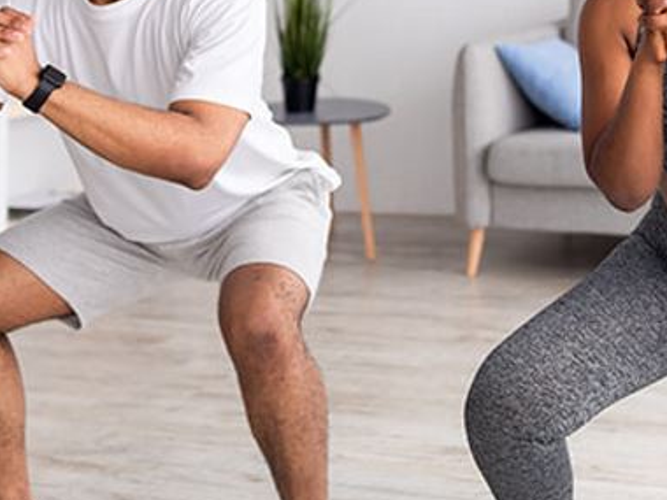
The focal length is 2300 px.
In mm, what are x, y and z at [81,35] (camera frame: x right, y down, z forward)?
(-352, -300, 3235)

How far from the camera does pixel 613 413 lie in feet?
14.3

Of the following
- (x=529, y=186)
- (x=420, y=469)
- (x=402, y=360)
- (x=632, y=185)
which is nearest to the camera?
(x=632, y=185)

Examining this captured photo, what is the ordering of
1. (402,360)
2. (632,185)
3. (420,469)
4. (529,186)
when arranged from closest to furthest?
(632,185) → (420,469) → (402,360) → (529,186)

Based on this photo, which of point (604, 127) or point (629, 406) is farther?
point (629, 406)

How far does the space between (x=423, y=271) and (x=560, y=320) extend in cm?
306

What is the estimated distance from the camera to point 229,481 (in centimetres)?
389

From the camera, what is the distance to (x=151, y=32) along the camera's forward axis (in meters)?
3.18

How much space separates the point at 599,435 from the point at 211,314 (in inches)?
54.7

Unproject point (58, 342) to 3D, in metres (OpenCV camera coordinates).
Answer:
(-0.60, 0.20, 5.04)

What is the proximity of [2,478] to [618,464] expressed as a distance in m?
1.20

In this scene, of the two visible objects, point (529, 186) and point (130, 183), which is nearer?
point (130, 183)

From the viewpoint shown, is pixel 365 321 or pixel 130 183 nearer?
pixel 130 183

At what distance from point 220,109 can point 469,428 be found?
0.54 metres

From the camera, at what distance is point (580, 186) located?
570cm

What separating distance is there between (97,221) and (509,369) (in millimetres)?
758

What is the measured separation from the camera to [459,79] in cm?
579

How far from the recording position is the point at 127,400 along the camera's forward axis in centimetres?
450

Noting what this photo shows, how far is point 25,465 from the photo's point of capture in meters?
3.34

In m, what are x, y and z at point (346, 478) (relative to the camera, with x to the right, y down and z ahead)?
(0.02, 0.39, 3.92)

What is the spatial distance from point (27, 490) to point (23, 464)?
0.04 meters

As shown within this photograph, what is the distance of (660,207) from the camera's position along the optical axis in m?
2.97

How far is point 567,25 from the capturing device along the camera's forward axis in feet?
20.7
